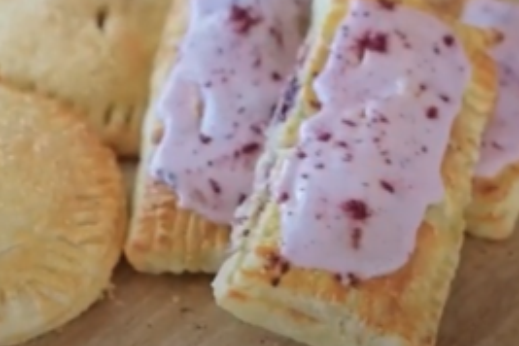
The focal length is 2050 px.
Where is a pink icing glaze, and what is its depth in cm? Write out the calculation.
Location: (372, 142)
Edges: (329, 271), (416, 10)
Span in the image = √((416 − 329)² + (271 − 10)²) = 275 px
True span ≈ 7.5 cm
Depth = focal length × true span ÷ span in the image = 2050 × 7.5 ÷ 275 = 55.9 cm
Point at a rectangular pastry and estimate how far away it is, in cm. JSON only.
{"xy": [364, 177], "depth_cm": 55.4}
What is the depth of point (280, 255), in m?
0.547
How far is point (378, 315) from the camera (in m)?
0.541
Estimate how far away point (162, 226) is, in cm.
57.3
